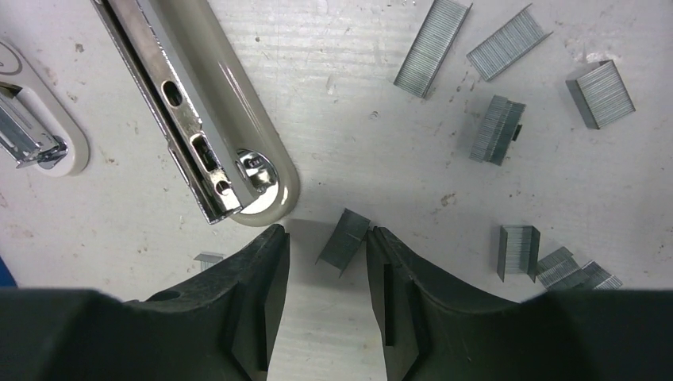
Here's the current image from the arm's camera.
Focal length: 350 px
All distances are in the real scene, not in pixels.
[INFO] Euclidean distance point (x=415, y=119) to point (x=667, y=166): 9.4 cm.
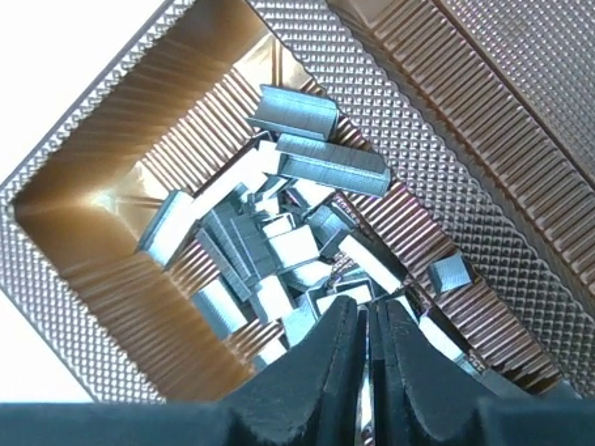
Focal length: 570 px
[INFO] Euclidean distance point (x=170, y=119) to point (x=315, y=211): 5.9 cm.
